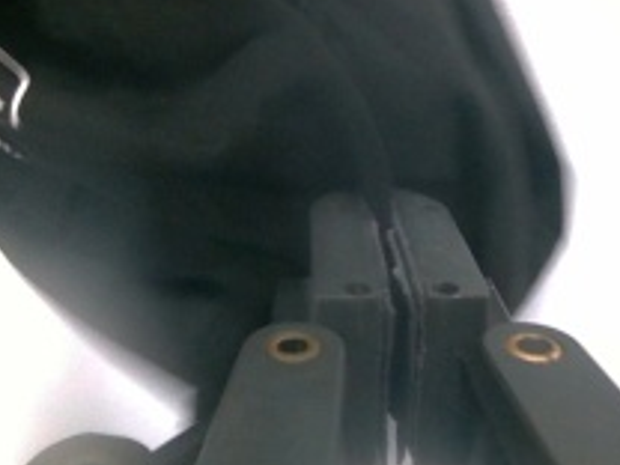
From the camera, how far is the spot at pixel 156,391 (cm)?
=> Estimated at 12.9 centimeters.
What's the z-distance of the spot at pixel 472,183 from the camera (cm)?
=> Its depth is about 13.8 centimeters.
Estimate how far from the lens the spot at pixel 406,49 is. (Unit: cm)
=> Depth: 14.4 centimeters.
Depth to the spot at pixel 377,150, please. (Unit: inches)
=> Roughly 4.9 inches.
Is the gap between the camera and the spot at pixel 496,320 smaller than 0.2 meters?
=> Yes
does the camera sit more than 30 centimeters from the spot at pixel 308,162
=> No
